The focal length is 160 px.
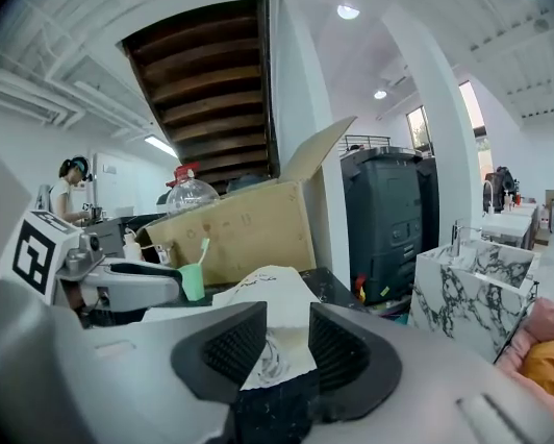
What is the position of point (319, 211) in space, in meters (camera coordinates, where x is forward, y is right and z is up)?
(0.789, 0.217, 0.057)

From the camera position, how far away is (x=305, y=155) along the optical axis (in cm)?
60.2

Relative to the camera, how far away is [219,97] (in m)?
1.444

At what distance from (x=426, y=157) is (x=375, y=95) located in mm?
4508

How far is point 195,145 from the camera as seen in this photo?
6.342 feet

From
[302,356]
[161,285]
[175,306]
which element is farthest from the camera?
[175,306]

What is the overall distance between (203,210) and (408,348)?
19.02 inches

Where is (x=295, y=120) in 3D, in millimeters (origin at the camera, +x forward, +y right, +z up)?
(996, 120, 719)

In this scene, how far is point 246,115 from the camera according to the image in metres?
1.709

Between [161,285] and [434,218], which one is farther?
[434,218]

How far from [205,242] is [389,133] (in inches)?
213.62

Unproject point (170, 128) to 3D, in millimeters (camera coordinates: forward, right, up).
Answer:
(1575, -1314, 1134)

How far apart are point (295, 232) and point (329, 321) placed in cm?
38.5

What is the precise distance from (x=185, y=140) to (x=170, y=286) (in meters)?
2.221

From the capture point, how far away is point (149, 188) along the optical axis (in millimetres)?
2719

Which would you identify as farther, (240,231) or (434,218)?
(434,218)

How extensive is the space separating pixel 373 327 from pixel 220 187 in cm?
275.2

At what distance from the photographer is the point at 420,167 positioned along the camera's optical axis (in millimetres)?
860

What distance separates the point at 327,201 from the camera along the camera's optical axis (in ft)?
2.241

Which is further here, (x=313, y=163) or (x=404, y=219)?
(x=404, y=219)

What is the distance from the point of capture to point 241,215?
438mm

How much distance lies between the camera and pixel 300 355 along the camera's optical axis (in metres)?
0.177

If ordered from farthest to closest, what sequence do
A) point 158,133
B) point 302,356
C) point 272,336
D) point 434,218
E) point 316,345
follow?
1. point 158,133
2. point 434,218
3. point 272,336
4. point 302,356
5. point 316,345
